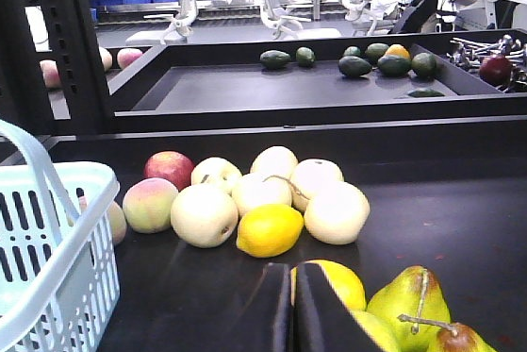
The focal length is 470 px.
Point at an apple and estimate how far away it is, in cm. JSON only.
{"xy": [204, 210], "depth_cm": 58.6}
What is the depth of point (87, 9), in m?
0.814
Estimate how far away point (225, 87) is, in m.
1.335
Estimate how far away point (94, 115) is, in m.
0.841
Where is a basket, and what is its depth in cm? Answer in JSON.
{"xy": [53, 274], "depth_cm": 33.0}
